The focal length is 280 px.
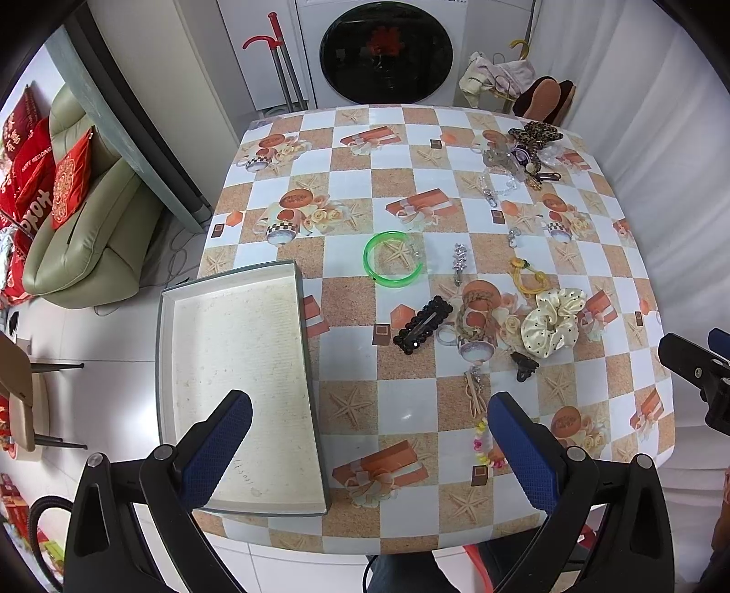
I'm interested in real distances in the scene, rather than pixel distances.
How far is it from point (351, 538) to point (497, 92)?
116.7cm

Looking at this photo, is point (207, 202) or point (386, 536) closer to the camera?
point (386, 536)

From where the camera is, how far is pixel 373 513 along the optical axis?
10.08 inches

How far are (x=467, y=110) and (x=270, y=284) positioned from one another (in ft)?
1.714

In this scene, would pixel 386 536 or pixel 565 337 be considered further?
pixel 565 337

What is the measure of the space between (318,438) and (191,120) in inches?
39.02

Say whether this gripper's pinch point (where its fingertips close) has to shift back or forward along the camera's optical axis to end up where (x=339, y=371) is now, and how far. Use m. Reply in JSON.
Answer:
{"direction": "forward", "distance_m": 0.183}

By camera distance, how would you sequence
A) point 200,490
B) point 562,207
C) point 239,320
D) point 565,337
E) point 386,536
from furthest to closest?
point 562,207 > point 239,320 > point 565,337 > point 386,536 > point 200,490

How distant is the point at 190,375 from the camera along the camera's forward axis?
1.021 feet

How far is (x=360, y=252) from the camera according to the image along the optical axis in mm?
360

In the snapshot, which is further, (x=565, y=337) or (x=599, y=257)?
(x=599, y=257)

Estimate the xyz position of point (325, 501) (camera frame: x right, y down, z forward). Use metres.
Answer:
(-0.043, 0.195, 0.240)

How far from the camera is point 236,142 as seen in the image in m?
0.774

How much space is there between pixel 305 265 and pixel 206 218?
101.8 centimetres

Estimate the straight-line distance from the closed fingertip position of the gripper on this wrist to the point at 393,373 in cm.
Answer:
18.5

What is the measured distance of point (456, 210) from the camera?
376 millimetres

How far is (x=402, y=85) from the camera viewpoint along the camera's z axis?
0.806 meters

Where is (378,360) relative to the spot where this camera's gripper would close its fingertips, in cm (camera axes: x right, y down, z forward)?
(1.2, 2.1, 18.5)

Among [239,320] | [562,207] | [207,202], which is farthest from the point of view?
[207,202]

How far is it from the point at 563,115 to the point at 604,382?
35.20 inches

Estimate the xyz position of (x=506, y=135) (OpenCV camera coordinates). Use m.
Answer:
(0.274, -0.349, 0.429)

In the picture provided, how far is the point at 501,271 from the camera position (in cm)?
34.3

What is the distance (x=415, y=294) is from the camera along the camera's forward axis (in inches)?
13.31

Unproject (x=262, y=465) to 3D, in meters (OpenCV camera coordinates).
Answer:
(-0.122, 0.179, 0.274)

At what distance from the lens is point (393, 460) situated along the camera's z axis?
0.279m

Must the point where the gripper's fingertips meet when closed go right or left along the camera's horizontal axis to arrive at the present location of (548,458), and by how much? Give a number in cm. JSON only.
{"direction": "right", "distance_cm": 5.4}

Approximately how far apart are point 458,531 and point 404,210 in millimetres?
425
